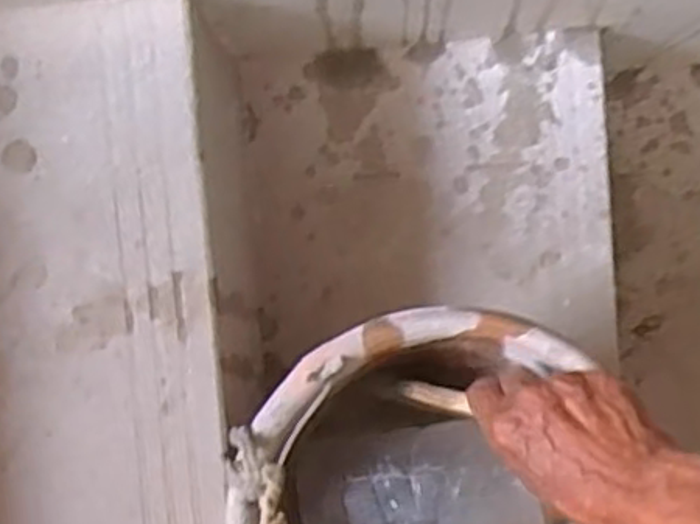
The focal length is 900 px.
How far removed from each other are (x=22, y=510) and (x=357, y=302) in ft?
0.984

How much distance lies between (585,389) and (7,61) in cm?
39.4

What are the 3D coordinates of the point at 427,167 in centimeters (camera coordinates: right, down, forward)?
(6.0, -7.4, 72.7)

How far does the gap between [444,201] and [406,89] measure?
0.092m

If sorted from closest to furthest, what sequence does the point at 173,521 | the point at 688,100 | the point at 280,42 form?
the point at 173,521 → the point at 280,42 → the point at 688,100

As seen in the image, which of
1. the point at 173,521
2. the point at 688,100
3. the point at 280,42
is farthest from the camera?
the point at 688,100

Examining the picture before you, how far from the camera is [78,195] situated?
1.823 ft

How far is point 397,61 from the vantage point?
72.2cm

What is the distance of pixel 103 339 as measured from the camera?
21.79 inches

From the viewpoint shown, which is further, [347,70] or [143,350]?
[347,70]

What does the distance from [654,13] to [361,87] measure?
0.715 ft

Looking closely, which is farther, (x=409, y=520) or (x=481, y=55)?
(x=481, y=55)

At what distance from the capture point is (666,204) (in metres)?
0.877

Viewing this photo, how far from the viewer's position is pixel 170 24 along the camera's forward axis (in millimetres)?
554

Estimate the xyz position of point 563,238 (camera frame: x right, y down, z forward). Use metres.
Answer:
(0.165, -0.017, 0.716)

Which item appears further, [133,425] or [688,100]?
[688,100]

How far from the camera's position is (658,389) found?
875 millimetres

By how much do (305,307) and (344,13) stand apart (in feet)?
0.729

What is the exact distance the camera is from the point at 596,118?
71.6cm

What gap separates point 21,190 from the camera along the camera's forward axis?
556 millimetres

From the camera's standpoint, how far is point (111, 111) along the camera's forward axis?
0.557m

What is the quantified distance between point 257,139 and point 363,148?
0.084 meters

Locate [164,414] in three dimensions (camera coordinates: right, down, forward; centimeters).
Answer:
(-11.6, 9.5, 55.3)
